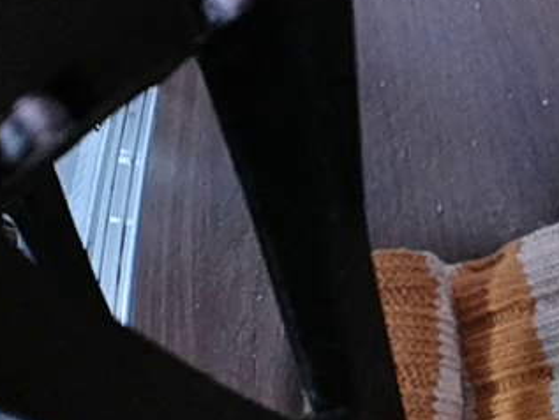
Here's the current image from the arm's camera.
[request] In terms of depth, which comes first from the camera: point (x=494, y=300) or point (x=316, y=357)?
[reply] Point (x=316, y=357).
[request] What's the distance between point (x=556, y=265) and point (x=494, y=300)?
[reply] 1.2 cm.
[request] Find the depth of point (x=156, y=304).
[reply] 22.8 cm.
